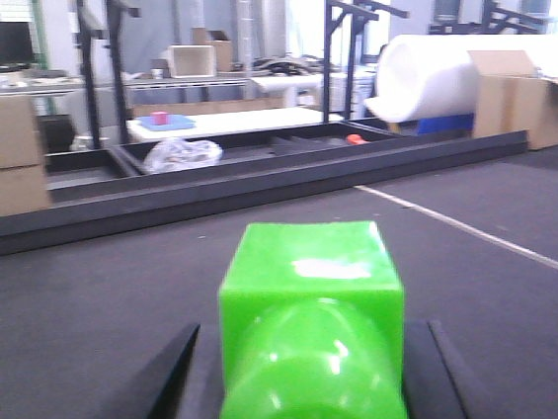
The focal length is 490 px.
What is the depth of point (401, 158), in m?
1.399
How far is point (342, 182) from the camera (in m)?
1.361
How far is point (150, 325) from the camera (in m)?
0.717
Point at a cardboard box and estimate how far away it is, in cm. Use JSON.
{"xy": [554, 109], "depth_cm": 170.6}
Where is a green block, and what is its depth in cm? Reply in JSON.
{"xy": [312, 292], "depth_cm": 9.6}
